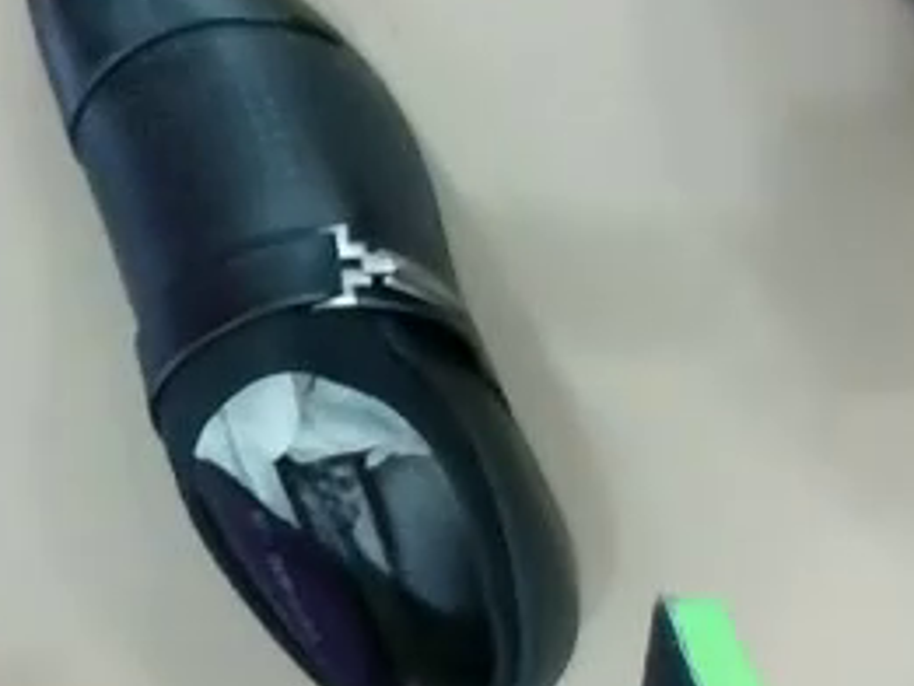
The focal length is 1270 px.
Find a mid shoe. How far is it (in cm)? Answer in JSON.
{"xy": [292, 323], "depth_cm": 30.2}
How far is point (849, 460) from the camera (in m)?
0.35
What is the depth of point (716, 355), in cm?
35.8
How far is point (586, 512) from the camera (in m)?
0.37
